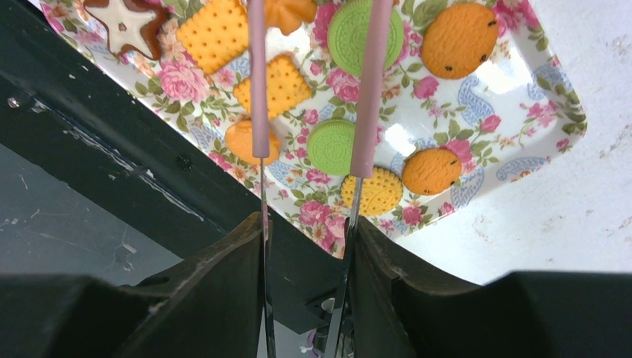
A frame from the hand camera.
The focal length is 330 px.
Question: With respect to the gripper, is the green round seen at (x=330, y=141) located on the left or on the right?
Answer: right

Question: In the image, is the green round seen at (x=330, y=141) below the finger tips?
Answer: no

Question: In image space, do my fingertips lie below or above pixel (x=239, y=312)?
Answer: above

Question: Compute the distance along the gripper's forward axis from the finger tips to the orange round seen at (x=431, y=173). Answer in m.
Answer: 0.075

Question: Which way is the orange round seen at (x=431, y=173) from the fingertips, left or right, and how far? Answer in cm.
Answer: right: 9.0

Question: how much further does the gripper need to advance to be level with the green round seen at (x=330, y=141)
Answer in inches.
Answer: 3.4

